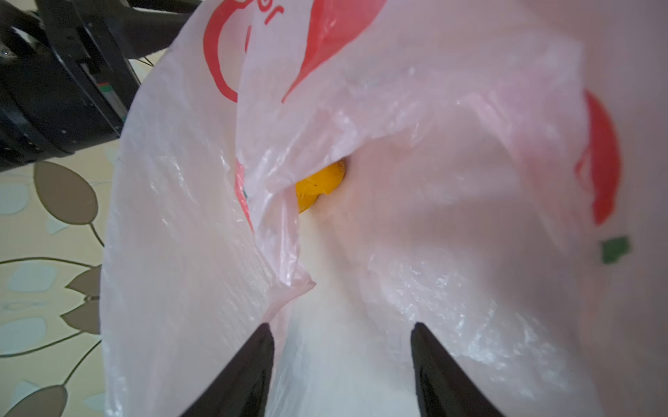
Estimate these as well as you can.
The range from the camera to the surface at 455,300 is 4.9 inches.
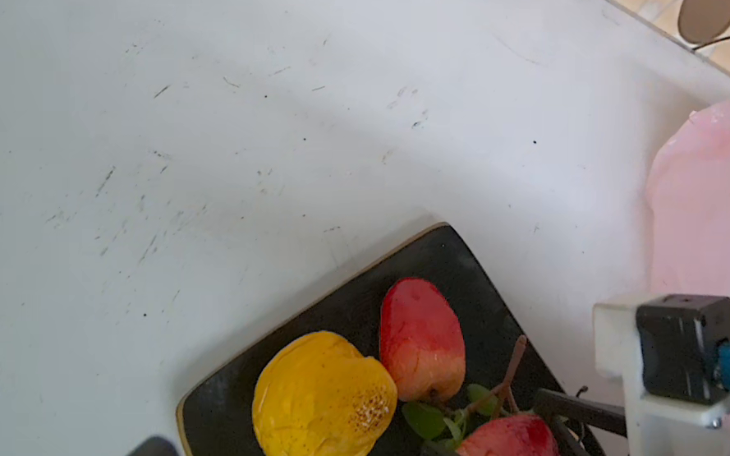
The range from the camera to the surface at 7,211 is 13.6 inches.
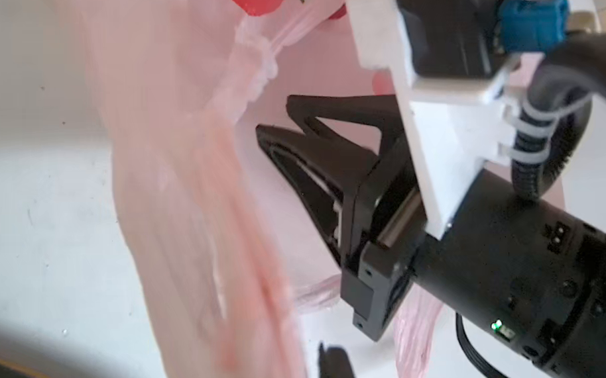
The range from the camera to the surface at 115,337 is 10.0 inches.
